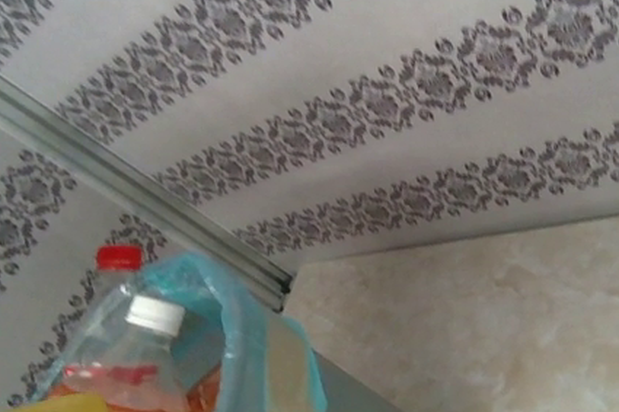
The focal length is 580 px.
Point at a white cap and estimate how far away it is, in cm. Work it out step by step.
Pixel: (155, 315)
Edges: (129, 306), (181, 323)
Apparent span = √((181 − 129)² + (323 − 306)²) = 55 px
Actual span ≈ 3.1 cm
Distance from the camera = focal length × actual span ÷ apparent span = 580 × 3.1 ÷ 55 = 32.7 cm
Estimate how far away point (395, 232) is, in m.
0.688
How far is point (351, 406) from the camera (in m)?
0.352
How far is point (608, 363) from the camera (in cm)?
45.7
